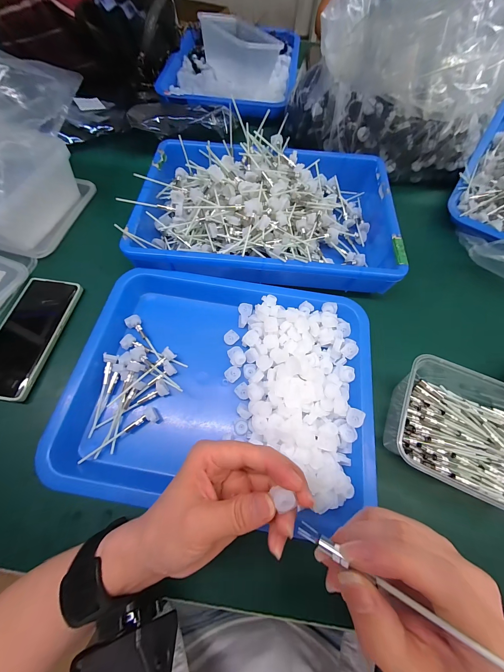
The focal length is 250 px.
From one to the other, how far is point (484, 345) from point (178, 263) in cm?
45.7

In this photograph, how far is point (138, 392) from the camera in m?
0.285

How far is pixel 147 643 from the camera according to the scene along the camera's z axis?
16.2cm

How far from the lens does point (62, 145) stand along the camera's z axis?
0.348 meters

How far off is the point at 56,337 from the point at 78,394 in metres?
0.097

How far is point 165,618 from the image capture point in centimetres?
17.9

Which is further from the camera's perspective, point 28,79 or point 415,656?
point 28,79

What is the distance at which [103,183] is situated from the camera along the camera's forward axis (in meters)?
0.437

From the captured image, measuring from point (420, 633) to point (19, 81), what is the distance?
64.5 cm

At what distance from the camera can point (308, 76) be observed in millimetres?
449

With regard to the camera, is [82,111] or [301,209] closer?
[301,209]

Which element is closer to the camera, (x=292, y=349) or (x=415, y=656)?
(x=415, y=656)

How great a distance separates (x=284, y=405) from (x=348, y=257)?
0.799ft

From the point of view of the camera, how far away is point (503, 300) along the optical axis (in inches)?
14.56

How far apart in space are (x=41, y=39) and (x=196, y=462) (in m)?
0.888

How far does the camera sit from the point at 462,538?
10.14 inches

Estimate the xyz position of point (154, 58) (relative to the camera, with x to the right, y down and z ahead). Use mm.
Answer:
(-215, -607, 534)

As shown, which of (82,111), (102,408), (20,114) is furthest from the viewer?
(82,111)

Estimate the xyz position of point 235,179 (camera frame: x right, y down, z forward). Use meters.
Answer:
(-0.022, -0.208, 0.328)

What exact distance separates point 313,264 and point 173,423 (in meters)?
0.255

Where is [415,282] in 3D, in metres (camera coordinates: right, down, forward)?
(0.281, -0.091, 0.427)

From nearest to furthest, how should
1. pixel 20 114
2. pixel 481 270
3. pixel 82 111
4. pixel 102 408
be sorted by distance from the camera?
pixel 102 408 < pixel 20 114 < pixel 481 270 < pixel 82 111

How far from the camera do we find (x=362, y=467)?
0.814ft
